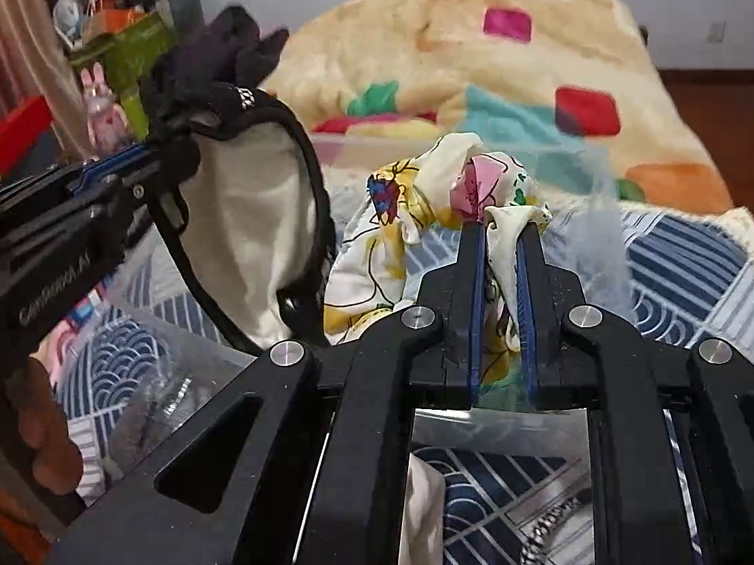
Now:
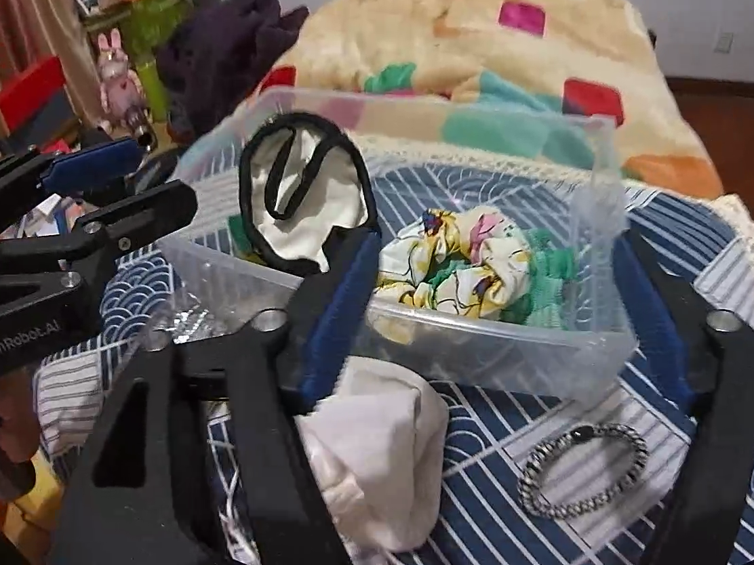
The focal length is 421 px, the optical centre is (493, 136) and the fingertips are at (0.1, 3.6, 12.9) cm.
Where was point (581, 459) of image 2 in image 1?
[588, 520]
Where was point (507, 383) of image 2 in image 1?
[507, 446]
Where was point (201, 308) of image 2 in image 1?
[184, 375]
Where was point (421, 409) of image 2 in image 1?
[413, 487]
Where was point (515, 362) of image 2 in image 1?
[515, 424]
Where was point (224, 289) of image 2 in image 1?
[200, 362]
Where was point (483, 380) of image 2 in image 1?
[481, 444]
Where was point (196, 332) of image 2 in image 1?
[181, 400]
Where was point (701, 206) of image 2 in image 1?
[709, 227]
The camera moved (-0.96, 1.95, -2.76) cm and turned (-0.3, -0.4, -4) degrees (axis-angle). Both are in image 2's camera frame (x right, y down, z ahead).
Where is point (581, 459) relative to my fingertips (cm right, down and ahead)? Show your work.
Match in image 1: (588, 520)
Lens distortion: too large to triangulate
Depth by eye: about 15.2 cm
Right of the camera: about 4.2 cm
Down from the camera: about 15.3 cm
From the fingertips = (right, down, depth) - fingertips = (4.2, 15.3, 15.2) - (0.1, 3.6, 12.9) = (4.1, 11.7, 2.3) cm
Between the fingers? no
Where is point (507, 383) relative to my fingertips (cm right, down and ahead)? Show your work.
Match in image 1: (507, 446)
Lens distortion: too large to triangulate
Depth by eye: about 17.5 cm
Right of the camera: about 0.7 cm
Down from the camera: about 11.7 cm
From the fingertips = (right, down, depth) - fingertips = (0.7, 11.7, 17.5) - (0.1, 3.6, 12.9) = (0.6, 8.1, 4.6) cm
Between the fingers? no
